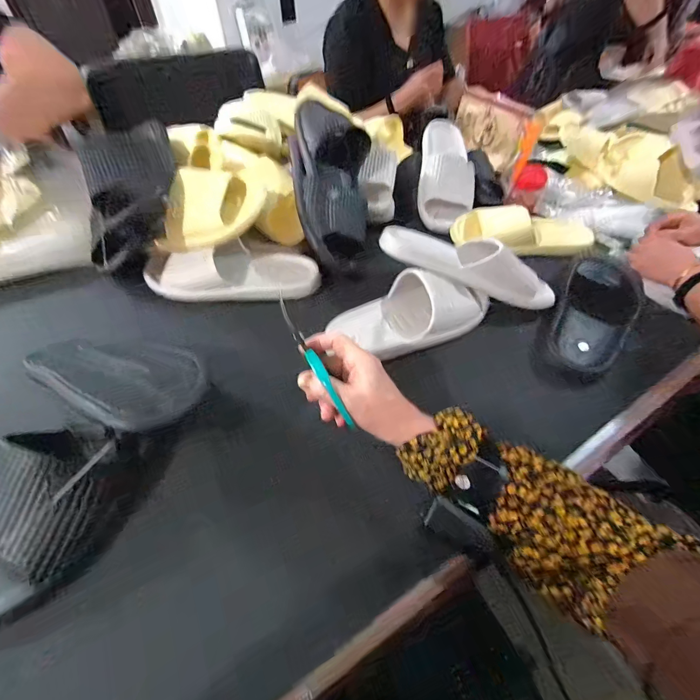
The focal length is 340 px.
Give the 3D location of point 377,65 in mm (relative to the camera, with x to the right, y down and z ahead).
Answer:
(93, -952, 1121)

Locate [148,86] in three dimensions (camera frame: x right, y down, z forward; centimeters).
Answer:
(-59.9, -78.2, 99.7)

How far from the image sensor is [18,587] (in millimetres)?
275

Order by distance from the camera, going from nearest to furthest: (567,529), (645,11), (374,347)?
(567,529) → (374,347) → (645,11)

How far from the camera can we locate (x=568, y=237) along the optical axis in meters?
0.600

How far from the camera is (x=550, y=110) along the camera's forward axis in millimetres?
1275

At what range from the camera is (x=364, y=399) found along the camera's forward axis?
306mm

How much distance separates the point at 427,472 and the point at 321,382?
0.128 m

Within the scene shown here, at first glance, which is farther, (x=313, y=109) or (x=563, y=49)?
(x=563, y=49)

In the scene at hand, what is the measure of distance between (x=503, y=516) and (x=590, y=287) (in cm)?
39.7

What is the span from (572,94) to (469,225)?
117.2 centimetres

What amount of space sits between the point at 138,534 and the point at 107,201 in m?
0.452

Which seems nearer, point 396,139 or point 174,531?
point 174,531

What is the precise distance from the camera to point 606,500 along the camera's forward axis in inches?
11.33

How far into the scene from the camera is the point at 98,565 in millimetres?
301

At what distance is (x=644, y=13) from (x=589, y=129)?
927 mm

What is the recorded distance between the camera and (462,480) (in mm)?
300

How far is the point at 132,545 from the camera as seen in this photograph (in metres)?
0.317

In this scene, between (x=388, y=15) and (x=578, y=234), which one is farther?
(x=388, y=15)

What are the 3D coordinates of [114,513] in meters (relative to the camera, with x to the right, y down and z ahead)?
(-0.221, 0.154, 0.315)

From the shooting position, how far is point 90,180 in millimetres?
473

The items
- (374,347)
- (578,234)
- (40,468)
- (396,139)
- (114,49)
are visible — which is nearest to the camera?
(40,468)

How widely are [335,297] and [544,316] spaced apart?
0.300 metres
